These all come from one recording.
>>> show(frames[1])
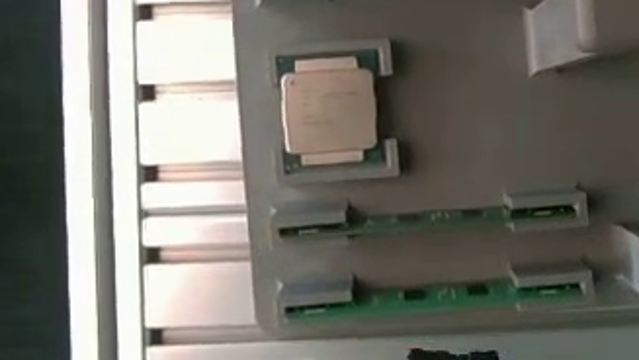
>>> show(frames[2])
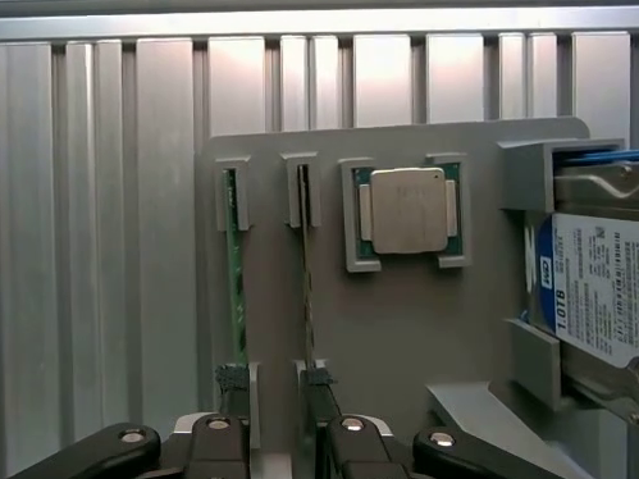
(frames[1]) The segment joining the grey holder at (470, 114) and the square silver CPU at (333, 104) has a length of 2.6 inches.
